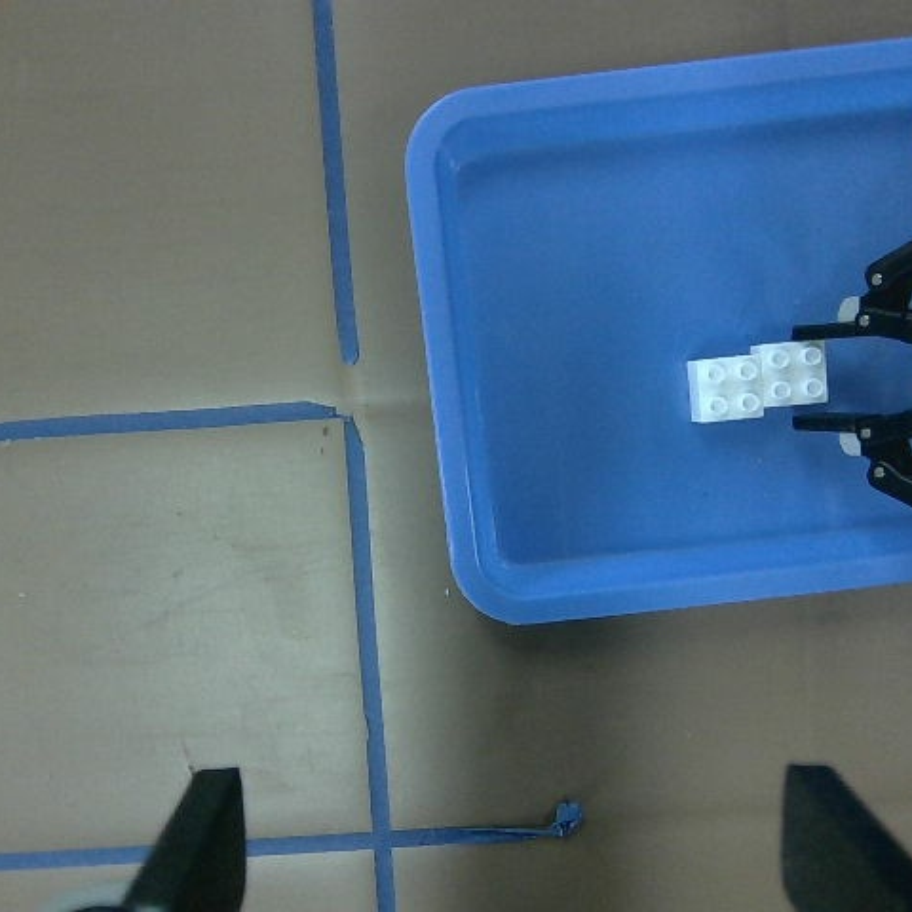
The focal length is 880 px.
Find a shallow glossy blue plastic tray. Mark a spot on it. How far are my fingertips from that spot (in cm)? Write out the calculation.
Where the fingertips would meet: pixel (517, 775), depth ≈ 16.0 cm
Shallow glossy blue plastic tray: pixel (631, 223), depth ≈ 45.9 cm
Forward = object depth − fingertip depth = 45.9 − 16.0 = 29.9 cm
Right of the fingertips ≈ 8.3 cm
Down from the fingertips ≈ -18.1 cm
Straight-line distance = √(forward² + right² + down²) = √(29.9² + 8.3² + (-18.1)²) = 35.9 cm
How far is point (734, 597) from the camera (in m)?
0.450
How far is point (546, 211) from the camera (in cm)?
45.9
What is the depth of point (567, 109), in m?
0.428
